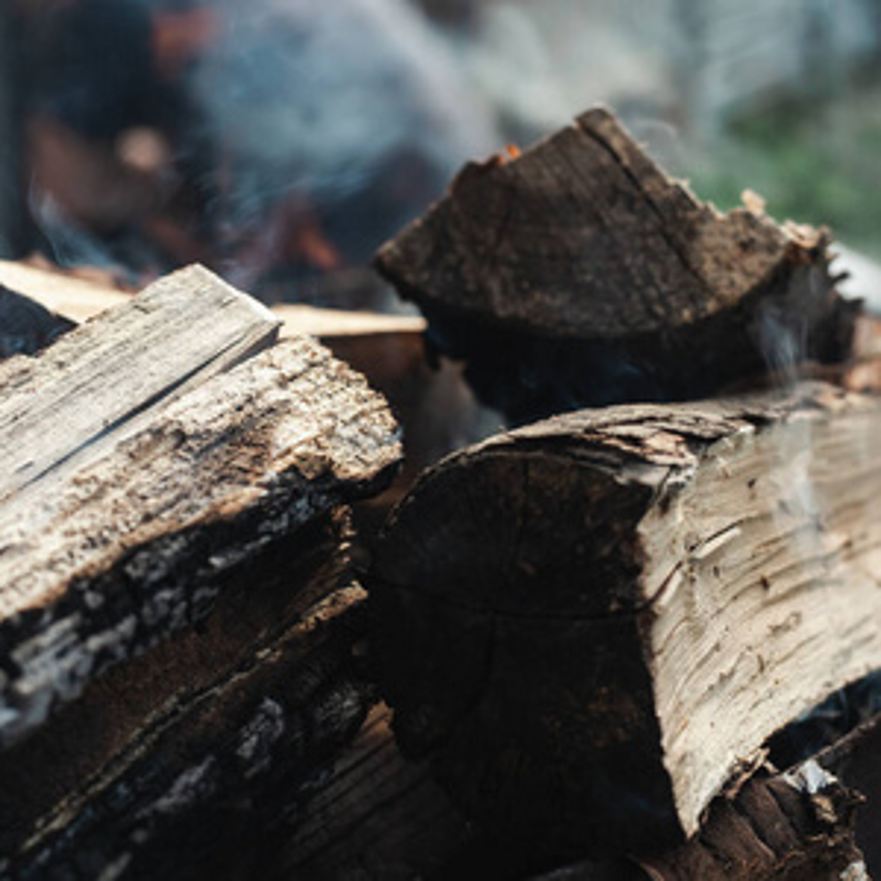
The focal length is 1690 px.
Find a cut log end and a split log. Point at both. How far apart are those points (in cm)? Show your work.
Cut log end: pixel (612, 277), depth ≈ 48.8 cm
Split log: pixel (48, 301), depth ≈ 48.6 cm
Difference across the image ≈ 16.2 cm
Depth difference = 48.8 - 48.6 = 0.2 cm
Distance = sqrt(difference across the image^2 + depth difference^2) = sqrt(16.2^2 + 0.2^2) = 16.2 cm
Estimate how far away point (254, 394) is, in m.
0.41
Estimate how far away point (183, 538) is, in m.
0.38
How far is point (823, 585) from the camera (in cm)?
48.1
